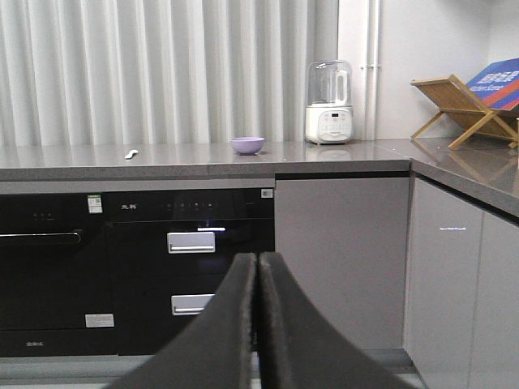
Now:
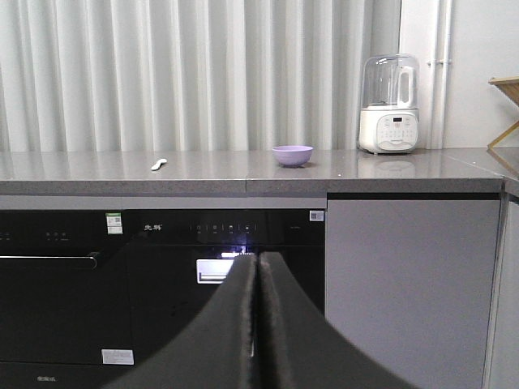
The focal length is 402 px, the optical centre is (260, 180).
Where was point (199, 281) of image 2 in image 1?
[169, 251]
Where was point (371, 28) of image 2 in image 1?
[313, 37]
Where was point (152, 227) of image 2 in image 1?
[128, 206]
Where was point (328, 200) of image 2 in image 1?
[276, 180]
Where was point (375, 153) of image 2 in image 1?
[318, 144]
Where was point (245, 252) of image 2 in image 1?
[209, 226]
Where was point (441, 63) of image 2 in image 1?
[372, 67]
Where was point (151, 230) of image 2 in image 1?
[127, 209]
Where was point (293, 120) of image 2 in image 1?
[249, 116]
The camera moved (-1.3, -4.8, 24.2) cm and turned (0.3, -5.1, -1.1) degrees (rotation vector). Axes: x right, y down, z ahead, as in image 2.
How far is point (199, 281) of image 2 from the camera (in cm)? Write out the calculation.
In image 1: (169, 251)
Lens distortion: small
Without the rotation = (169, 251) rotated by (-0.3, 5.1, 1.1) degrees = (205, 251)
Shift in y = 251 - 281 = -30 px
Pixels from centre = 251 - 180 = 71 px
Depth = (focal length * move down - pixels from centre * move ahead) / shift = (402 * (-4.8) - 71 * 24.2) / (-30) = (-1929.6 - 1718.2) / (-30) = -3647.8 / (-30) = 121.6 cm
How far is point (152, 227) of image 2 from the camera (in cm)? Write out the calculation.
In image 1: (128, 206)
Lens distortion: small
Without the rotation = (128, 206) rotated by (-0.3, 5.1, 1.1) degrees = (166, 205)
Shift in y = 205 - 227 = -22 px
Pixels from centre = 205 - 180 = 25 px
Depth = (focal length * move down - pixels from centre * move ahead) / shift = (402 * (-4.8) - 25 * 24.2) / (-22) = (-1929.6 - 605) / (-22) = -2534.6 / (-22) = 115.2 cm
